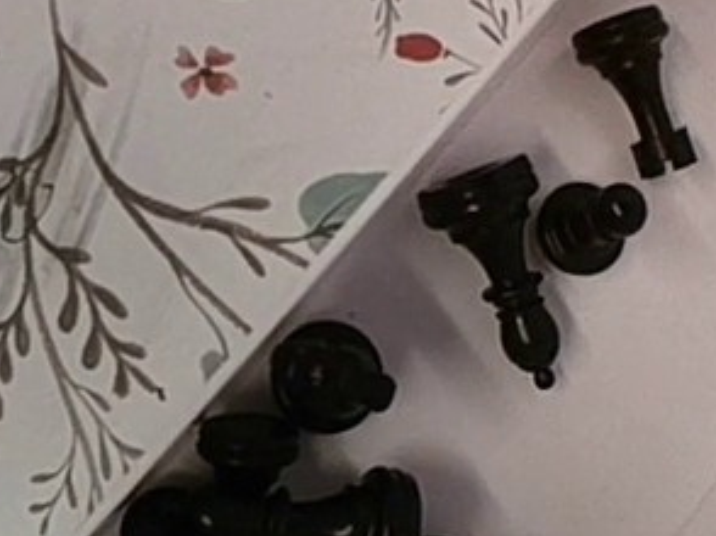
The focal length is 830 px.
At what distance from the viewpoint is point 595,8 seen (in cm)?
15.0

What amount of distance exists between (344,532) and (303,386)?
23 millimetres

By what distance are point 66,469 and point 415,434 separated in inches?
2.29

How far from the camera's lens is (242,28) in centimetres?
14.2

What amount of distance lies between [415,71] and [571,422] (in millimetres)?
66

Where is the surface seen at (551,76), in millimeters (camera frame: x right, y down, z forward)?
(36, -35, 146)

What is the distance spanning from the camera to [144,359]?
133mm

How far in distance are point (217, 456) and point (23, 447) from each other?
0.037 meters

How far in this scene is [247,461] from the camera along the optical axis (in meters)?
0.118

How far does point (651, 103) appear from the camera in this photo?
0.137 meters

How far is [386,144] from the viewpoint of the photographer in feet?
0.467

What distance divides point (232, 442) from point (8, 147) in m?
0.066

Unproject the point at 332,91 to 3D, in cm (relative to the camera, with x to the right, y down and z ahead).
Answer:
(-0.4, -3.1, 14.3)

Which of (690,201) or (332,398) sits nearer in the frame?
(332,398)

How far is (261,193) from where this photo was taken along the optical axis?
139 millimetres

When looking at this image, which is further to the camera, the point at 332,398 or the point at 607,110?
the point at 607,110

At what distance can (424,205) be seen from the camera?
0.129 meters

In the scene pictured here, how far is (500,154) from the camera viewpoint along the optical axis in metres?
0.143

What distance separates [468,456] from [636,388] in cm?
3.3

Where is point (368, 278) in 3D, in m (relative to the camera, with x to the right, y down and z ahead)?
(0.002, 0.002, 0.138)
